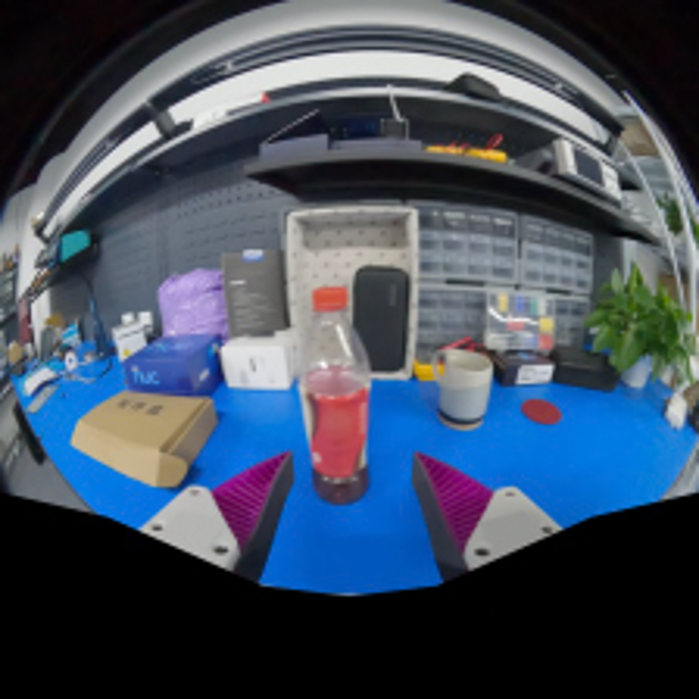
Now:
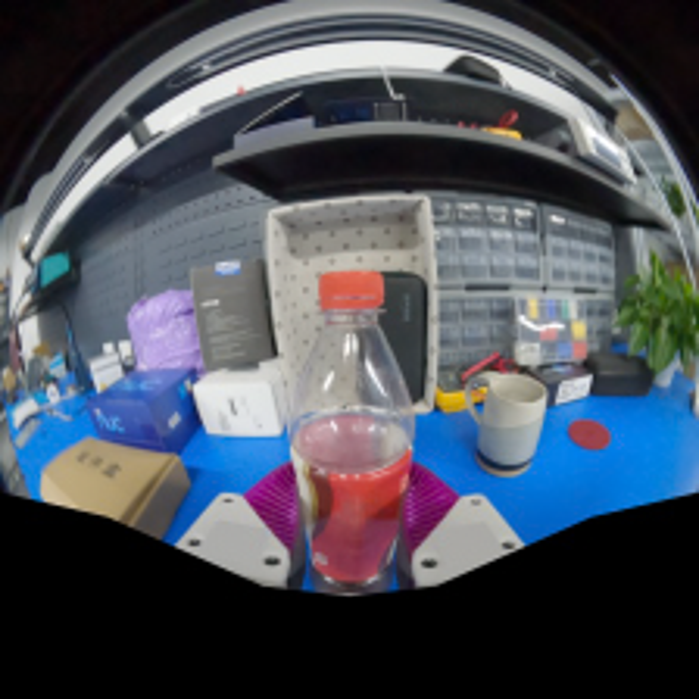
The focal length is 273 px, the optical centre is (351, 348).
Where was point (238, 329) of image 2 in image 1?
[259, 304]
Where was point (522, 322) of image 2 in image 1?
[491, 314]
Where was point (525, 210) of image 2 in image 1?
[505, 219]
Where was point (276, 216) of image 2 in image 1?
[294, 218]
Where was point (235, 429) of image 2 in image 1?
[253, 382]
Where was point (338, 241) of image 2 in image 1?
[343, 239]
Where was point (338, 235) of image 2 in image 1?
[343, 234]
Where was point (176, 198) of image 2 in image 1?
[201, 185]
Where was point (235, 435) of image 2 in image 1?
[252, 387]
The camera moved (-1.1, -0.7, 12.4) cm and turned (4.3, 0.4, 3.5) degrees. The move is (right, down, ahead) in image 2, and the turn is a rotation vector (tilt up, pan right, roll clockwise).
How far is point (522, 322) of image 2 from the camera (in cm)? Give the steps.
In image 1: (491, 314)
Lens distortion: too large to triangulate
Estimated depth ~ 42.7 cm
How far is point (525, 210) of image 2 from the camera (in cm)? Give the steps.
In image 1: (505, 219)
Lens distortion: too large to triangulate
Estimated depth ~ 40.5 cm
